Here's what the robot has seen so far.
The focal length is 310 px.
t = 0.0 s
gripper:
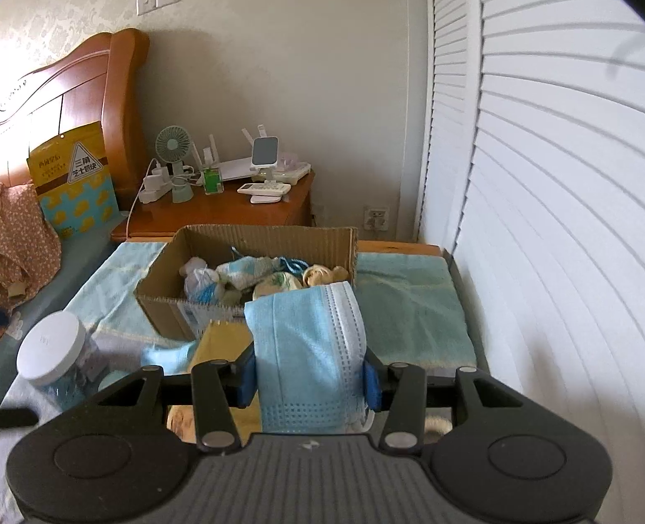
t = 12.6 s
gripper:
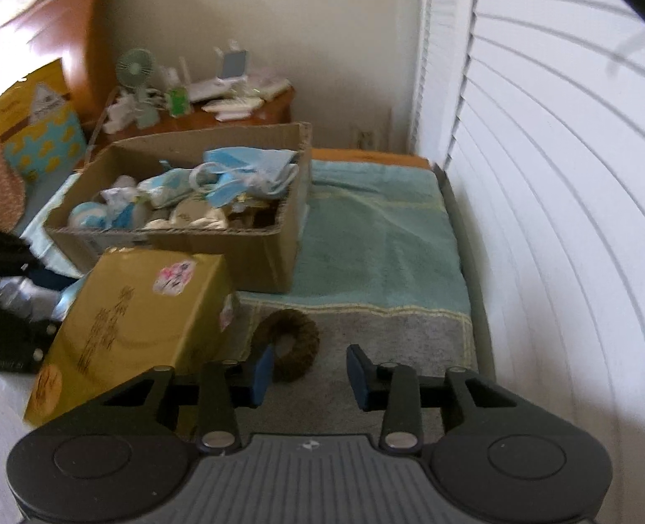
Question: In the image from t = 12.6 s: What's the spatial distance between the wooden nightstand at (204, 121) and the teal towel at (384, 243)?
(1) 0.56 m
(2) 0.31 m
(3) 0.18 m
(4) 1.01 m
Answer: 1

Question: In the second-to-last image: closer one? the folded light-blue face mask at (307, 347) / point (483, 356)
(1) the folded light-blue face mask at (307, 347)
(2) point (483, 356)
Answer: 1

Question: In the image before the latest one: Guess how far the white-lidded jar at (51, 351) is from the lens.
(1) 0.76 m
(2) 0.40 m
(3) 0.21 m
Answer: 3

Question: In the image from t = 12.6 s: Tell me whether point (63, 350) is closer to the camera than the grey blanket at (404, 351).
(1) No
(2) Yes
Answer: 2

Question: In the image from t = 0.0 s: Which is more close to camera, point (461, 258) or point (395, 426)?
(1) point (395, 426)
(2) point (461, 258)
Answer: 1

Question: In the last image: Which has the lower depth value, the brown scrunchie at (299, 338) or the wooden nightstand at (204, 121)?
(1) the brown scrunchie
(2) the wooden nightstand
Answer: 1

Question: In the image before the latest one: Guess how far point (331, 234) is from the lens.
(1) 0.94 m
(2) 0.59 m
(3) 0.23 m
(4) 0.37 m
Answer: 4

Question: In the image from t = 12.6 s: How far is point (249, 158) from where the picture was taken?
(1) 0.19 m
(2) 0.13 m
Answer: 1

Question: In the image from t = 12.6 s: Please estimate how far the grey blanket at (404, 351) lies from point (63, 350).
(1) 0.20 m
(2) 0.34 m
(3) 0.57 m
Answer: 1

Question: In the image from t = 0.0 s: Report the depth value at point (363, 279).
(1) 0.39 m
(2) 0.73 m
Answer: 1

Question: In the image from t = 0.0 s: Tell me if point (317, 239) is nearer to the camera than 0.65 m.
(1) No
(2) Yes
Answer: 2

